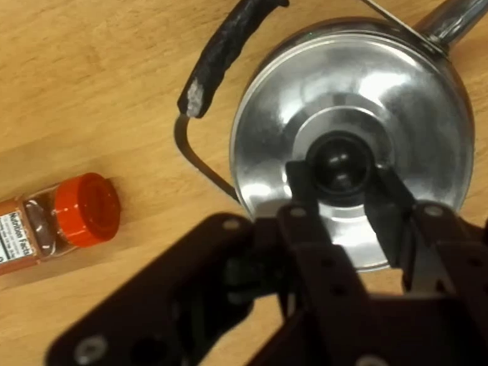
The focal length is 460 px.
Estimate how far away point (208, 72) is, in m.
0.216
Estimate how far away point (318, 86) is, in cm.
17.5
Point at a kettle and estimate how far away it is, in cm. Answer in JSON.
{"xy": [356, 93], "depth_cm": 17.2}
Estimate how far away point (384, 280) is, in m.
0.285
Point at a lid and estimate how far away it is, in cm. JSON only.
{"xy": [85, 197], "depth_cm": 26.9}
